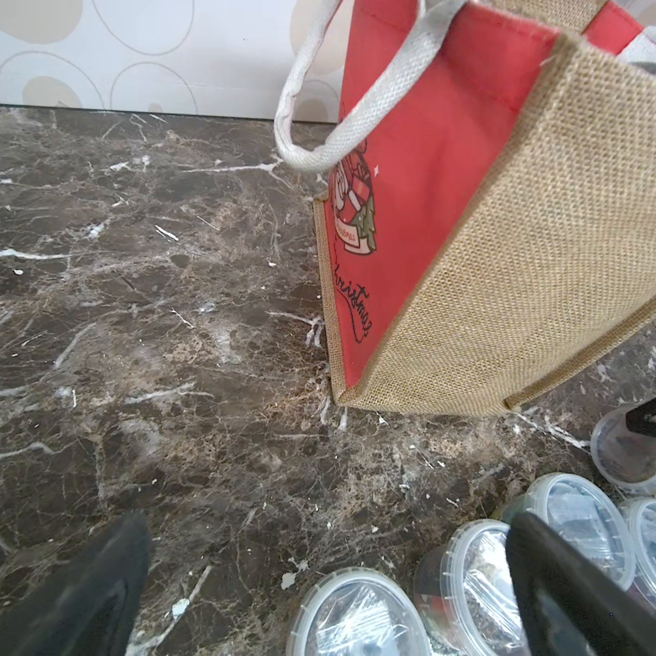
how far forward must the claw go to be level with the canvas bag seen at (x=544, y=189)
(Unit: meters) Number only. 0.111
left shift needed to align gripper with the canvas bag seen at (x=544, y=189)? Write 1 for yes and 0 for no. 0
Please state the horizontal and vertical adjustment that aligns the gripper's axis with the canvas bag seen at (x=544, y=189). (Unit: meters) 0.098 to the right / 0.065 up
